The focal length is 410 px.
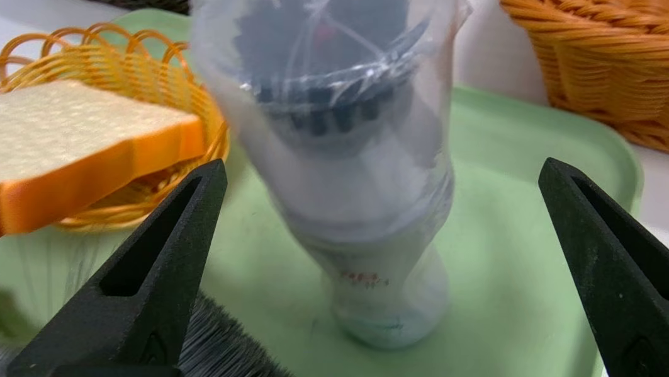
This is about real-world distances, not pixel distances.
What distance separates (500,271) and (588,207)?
10.1cm

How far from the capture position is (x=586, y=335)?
0.541 ft

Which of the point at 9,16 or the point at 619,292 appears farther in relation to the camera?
the point at 9,16

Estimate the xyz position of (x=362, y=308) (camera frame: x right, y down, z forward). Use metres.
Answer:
(0.009, 0.038, 0.130)

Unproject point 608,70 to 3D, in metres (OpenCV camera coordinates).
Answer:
(0.116, -0.049, 0.167)

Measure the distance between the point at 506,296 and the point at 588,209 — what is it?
99 mm

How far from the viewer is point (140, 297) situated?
0.073 meters

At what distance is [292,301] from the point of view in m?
0.195

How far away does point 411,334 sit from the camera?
16.1 cm

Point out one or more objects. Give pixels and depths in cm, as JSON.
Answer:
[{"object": "bottle", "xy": [375, 225], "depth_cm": 7.8}]

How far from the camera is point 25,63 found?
257 millimetres

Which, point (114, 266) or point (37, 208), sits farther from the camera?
point (37, 208)

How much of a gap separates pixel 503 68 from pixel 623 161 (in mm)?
94

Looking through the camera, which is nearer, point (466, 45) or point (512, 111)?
point (512, 111)

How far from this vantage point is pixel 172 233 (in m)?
0.088

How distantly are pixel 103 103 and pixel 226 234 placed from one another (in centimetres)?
9.7

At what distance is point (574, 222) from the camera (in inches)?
3.81

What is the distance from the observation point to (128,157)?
188mm
